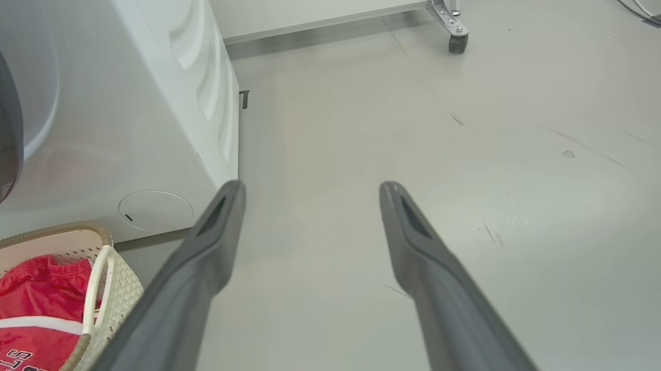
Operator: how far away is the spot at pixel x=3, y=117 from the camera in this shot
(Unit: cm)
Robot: 25.9
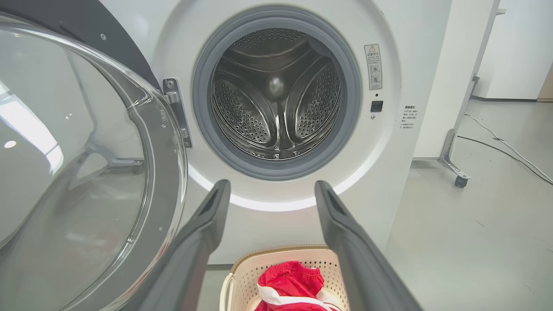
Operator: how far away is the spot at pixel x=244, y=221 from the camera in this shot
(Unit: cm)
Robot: 51.1
